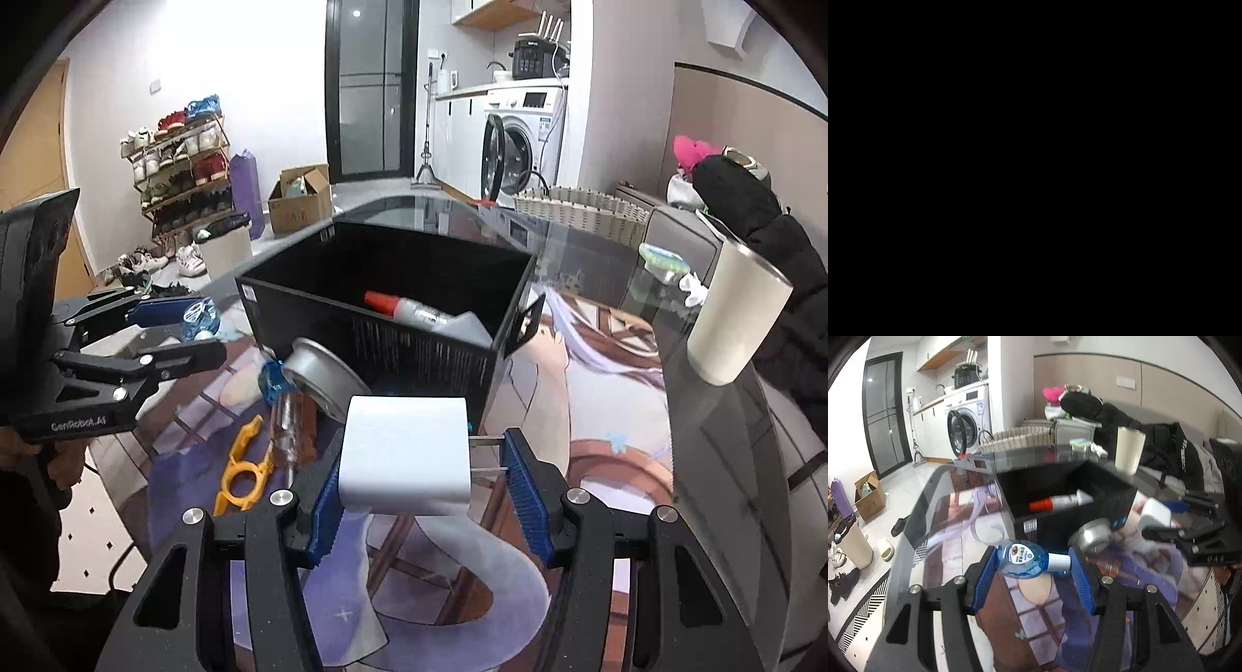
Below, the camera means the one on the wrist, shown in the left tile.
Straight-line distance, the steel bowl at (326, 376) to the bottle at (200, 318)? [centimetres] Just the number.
9.6
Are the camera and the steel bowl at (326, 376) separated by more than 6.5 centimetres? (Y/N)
Y
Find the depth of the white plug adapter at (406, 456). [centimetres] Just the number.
9.7
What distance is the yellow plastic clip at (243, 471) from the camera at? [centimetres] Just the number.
15.7
